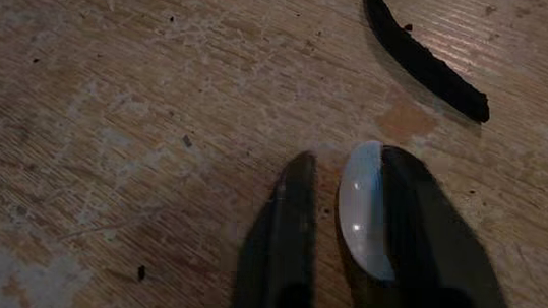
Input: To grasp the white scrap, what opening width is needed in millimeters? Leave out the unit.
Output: 11
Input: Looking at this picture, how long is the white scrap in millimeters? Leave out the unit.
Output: 33
